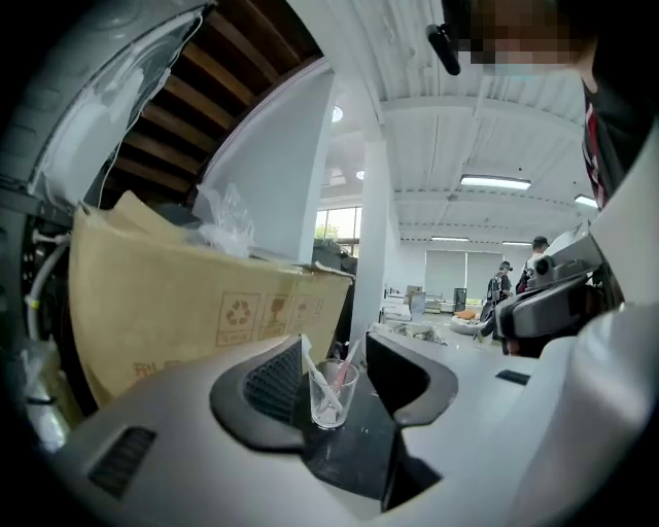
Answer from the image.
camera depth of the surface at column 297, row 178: 71.4 centimetres
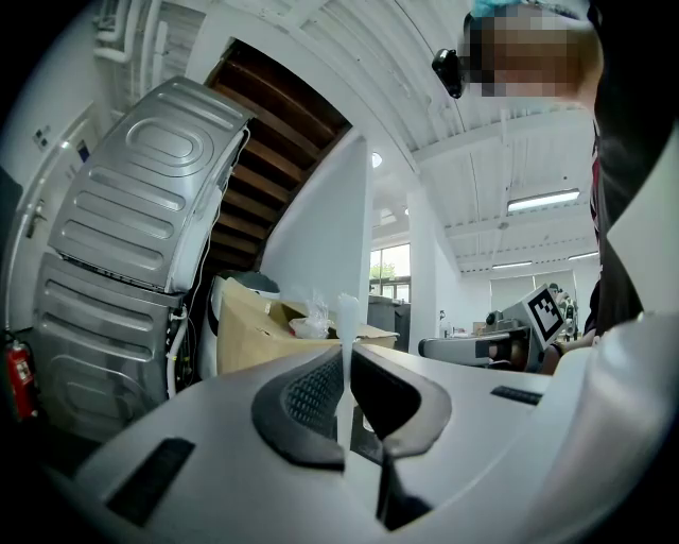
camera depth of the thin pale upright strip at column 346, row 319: 9.6 centimetres
